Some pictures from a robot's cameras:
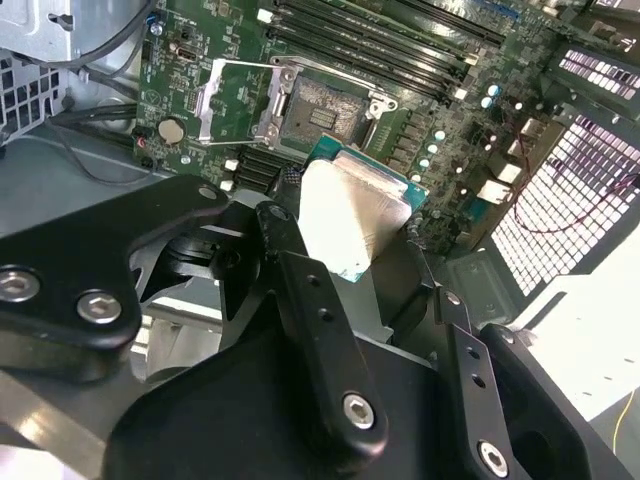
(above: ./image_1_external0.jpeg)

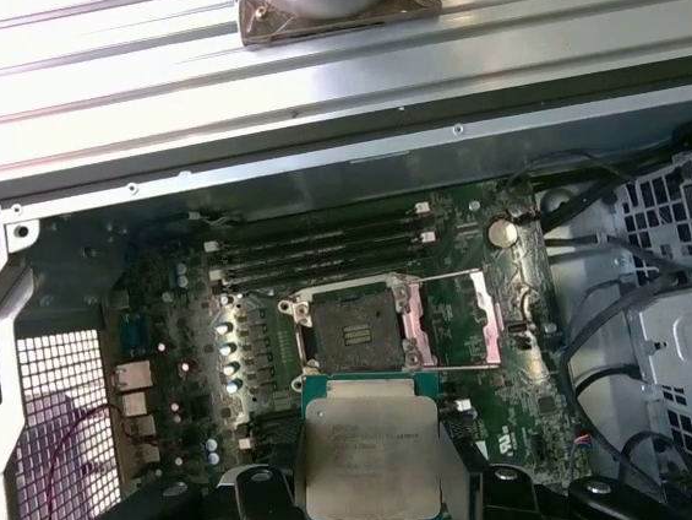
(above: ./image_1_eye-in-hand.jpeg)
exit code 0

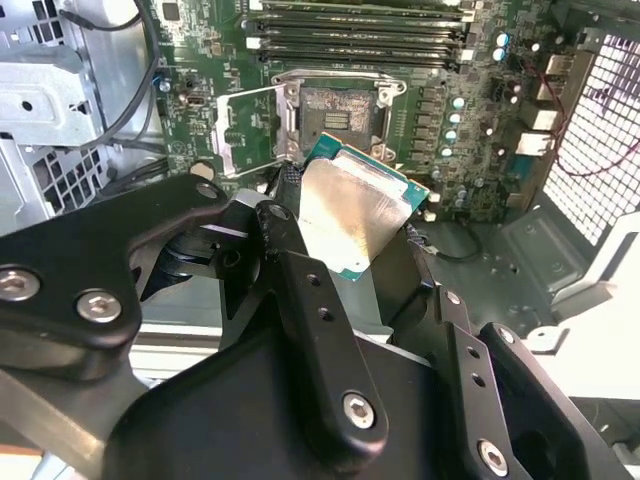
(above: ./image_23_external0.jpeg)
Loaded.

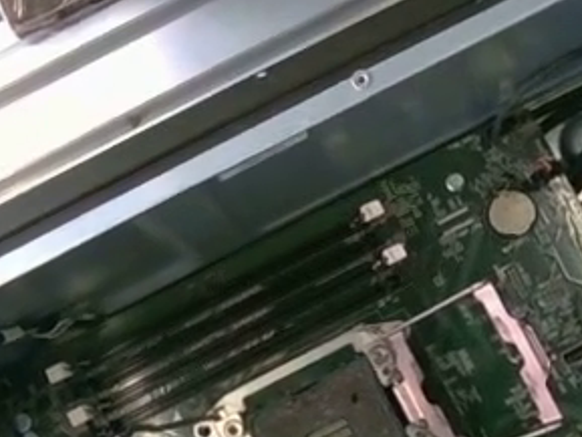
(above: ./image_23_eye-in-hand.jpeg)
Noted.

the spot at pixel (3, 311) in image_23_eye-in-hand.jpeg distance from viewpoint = 28.0 cm
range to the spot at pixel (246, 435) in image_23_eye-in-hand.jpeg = 33.5 cm
